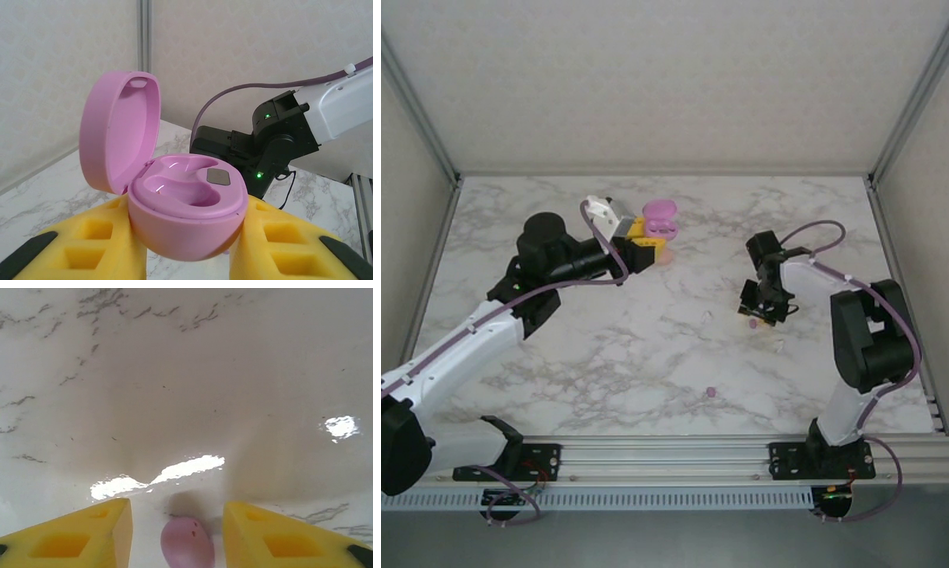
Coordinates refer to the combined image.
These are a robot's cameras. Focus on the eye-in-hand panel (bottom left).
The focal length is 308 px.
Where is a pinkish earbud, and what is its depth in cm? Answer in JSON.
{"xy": [187, 558], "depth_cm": 9.2}
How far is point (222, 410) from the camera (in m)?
0.088
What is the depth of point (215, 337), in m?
0.081
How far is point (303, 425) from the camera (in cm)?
8.6
